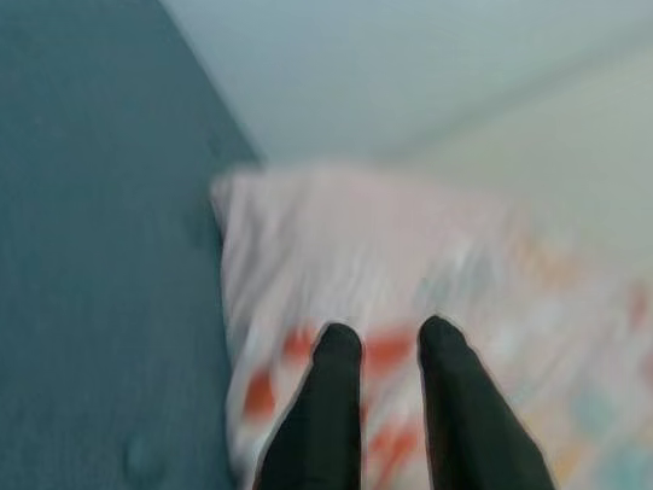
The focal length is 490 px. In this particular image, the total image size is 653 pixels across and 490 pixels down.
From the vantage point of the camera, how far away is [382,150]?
2.767 feet

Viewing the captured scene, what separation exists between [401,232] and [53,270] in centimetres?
20.7

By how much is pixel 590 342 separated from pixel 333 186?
0.223 meters

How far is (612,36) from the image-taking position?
32.81 inches

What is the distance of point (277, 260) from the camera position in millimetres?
347

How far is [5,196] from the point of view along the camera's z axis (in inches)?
8.73

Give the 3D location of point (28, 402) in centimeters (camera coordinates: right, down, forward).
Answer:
(-10.5, 5.5, 17.8)

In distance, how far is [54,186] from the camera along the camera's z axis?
257 millimetres

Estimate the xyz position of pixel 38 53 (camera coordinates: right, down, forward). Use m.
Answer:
(-0.174, -0.115, 0.310)

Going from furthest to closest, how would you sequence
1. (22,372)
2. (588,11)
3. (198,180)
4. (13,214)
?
(588,11) > (198,180) > (13,214) > (22,372)

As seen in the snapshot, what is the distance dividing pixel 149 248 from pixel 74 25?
0.629 ft

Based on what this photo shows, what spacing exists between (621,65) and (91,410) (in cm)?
94.4

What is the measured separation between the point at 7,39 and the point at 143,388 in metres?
0.210

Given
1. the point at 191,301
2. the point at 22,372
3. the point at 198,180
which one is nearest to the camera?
the point at 22,372

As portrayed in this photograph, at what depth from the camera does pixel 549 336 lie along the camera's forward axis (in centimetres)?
27.1

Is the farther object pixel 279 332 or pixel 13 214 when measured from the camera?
pixel 279 332

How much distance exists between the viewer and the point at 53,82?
0.308 metres

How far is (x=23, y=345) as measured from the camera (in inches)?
7.45

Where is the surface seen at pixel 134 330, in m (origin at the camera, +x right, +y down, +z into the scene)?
(-0.097, 0.043, 0.256)

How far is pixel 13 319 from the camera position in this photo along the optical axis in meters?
0.192

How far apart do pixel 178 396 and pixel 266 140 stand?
59.2 centimetres

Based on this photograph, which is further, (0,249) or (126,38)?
(126,38)

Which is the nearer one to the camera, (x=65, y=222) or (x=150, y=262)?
(x=65, y=222)
